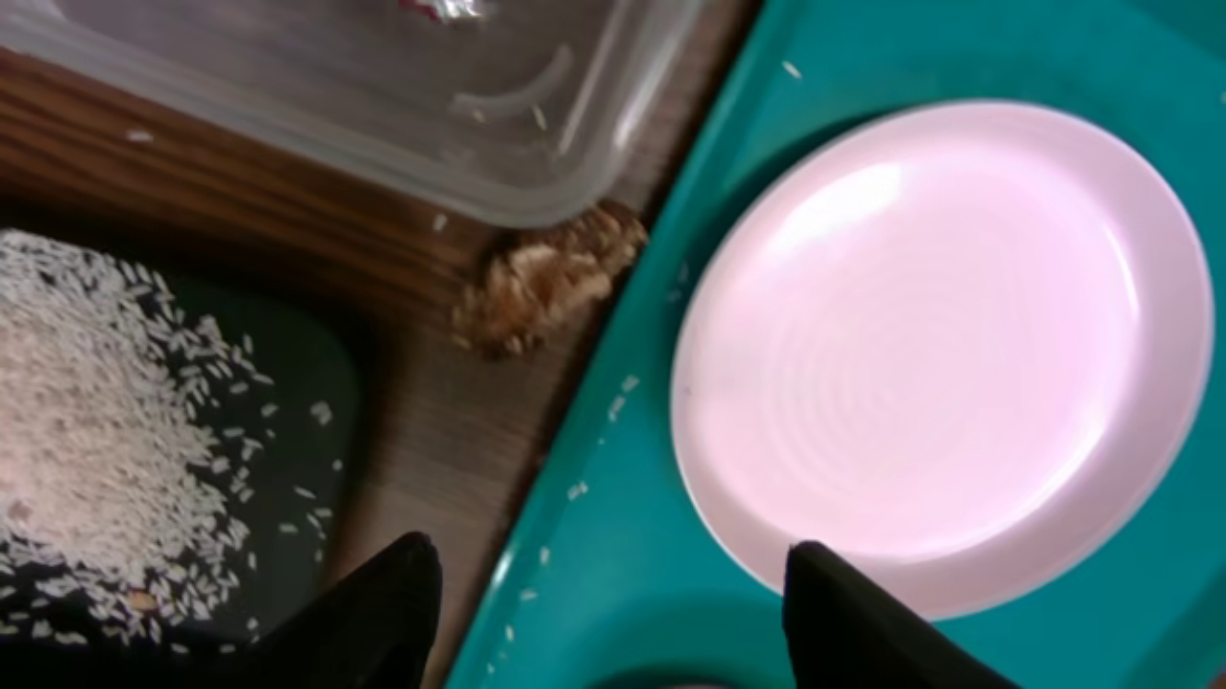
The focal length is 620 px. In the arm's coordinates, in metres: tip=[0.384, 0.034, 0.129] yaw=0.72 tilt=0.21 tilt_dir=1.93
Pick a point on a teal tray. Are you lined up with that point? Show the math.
Teal tray: at (633, 611)
Spot straight below the gripper: (585, 344)
Gap right in the image: about 0.019 m
Gap up in the image: about -0.115 m
Image right, in the arm's axes = (cos(yaw), sin(yaw)) = (cos(0.72), sin(0.72)) = (0.752, 0.659)
Image up, in the arm's axes = (-sin(yaw), cos(yaw)) = (-0.659, 0.752)
Move = gap right * image right + gap up * image up = 0.019 * (0.752, 0.659) + (-0.115) * (-0.659, 0.752) = (0.090, -0.074) m
Target = tip + move = (0.384, 0.034) + (0.090, -0.074) = (0.474, -0.040) m
Length of the move = sqrt(0.090^2 + (-0.074)^2) = 0.117 m
Lined up (within 0.02 m)? 0.117 >= 0.02, so no
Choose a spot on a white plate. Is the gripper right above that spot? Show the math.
White plate: at (947, 345)
Spot straight below the gripper: (585, 344)
Gap right in the image: about 0.133 m
Gap up in the image: about -0.001 m
Image right, in the arm's axes = (cos(yaw), sin(yaw)) = (cos(0.72), sin(0.72)) = (0.752, 0.659)
Image up, in the arm's axes = (-sin(yaw), cos(yaw)) = (-0.659, 0.752)
Move = gap right * image right + gap up * image up = 0.133 * (0.752, 0.659) + (-0.001) * (-0.659, 0.752) = (0.101, 0.087) m
Target = tip + move = (0.384, 0.034) + (0.101, 0.087) = (0.485, 0.121) m
Length of the move = sqrt(0.101^2 + 0.087^2) = 0.133 m
Lined up (within 0.02 m)? 0.133 >= 0.02, so no
